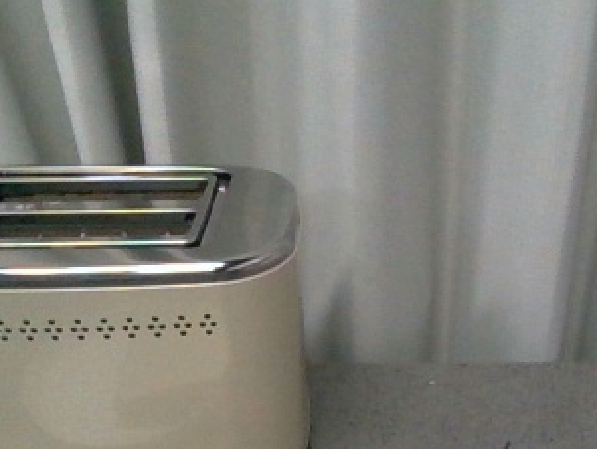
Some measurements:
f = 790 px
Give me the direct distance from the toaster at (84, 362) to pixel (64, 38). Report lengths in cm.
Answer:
25.1 cm
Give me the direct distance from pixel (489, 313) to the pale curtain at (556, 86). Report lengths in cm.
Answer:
20.6 cm
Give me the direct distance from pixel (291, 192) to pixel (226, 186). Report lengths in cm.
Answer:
4.2 cm
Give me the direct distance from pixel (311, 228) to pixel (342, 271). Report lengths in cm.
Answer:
4.4 cm
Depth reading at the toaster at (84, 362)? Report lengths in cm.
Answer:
42.9 cm
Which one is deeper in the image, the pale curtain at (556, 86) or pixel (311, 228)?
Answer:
pixel (311, 228)
